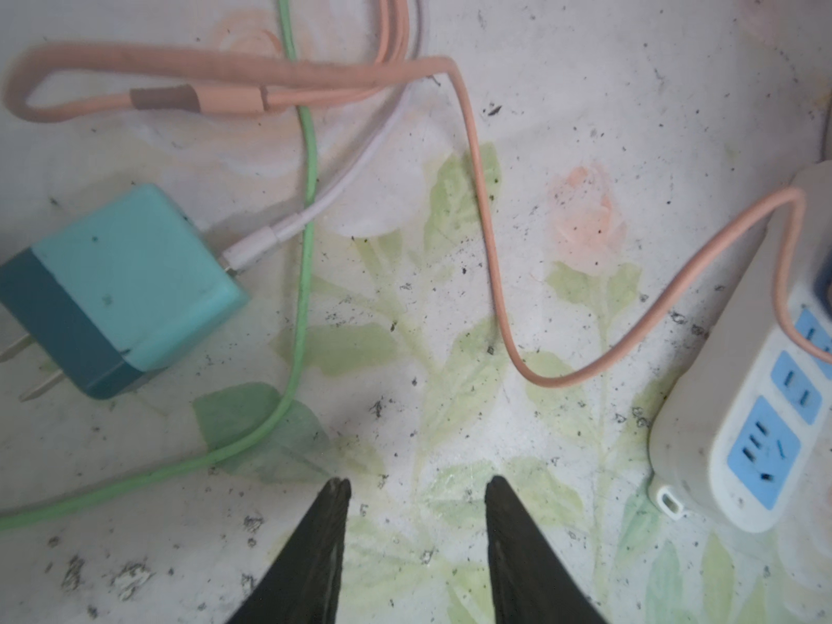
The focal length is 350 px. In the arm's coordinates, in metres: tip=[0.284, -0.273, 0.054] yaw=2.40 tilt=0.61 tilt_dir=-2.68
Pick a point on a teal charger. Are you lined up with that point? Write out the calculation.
Teal charger: at (137, 281)
Where the gripper would land if it went straight down: (387, 452)
Offset right in the picture ≈ -0.073 m
Offset up in the picture ≈ 0.056 m
Picture right, in the arm's axes = (cos(yaw), sin(yaw)) = (cos(2.40), sin(2.40)) = (-0.737, 0.675)
Picture up, in the arm's axes = (-sin(yaw), cos(yaw)) = (-0.675, -0.737)
Move = offset right · picture right + offset up · picture up = -0.073 · (-0.737, 0.675) + 0.056 · (-0.675, -0.737) = (0.016, -0.091) m
Target = tip + move = (0.284, -0.273) + (0.016, -0.091) = (0.300, -0.364) m
Length of the move = √(0.016² + (-0.091)²) = 0.092 m
Lined up (within 0.02 m)? 0.092 ≥ 0.02, so no
